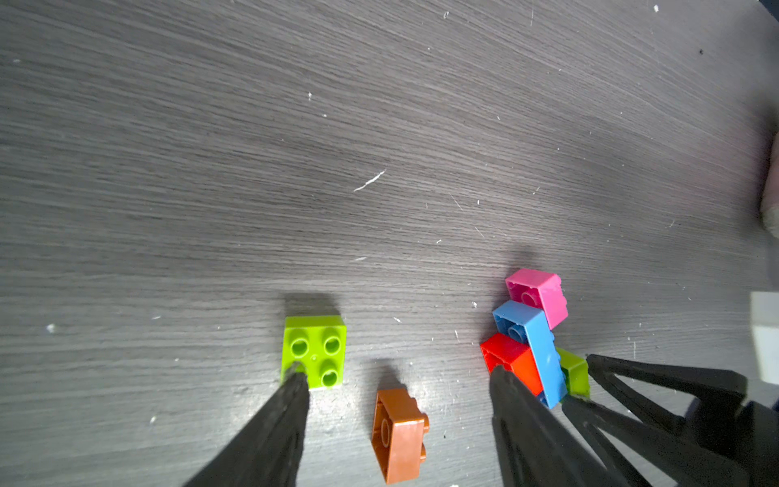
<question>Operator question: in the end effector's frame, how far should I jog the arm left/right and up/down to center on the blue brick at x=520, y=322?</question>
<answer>right 83mm, down 40mm</answer>
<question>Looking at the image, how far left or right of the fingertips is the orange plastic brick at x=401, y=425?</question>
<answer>right 4mm</answer>
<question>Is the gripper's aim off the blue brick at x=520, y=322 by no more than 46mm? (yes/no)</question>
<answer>no</answer>
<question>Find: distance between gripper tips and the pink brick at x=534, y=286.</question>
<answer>133mm</answer>
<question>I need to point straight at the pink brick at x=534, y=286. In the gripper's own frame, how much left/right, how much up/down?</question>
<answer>right 95mm, down 25mm</answer>
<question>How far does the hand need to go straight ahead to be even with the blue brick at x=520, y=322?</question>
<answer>74mm</answer>
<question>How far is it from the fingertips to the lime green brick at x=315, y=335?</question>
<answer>58mm</answer>
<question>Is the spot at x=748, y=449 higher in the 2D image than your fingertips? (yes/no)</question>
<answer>no</answer>
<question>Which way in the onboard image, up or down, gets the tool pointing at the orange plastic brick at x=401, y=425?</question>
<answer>down</answer>
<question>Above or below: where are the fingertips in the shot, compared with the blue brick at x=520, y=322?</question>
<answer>below</answer>
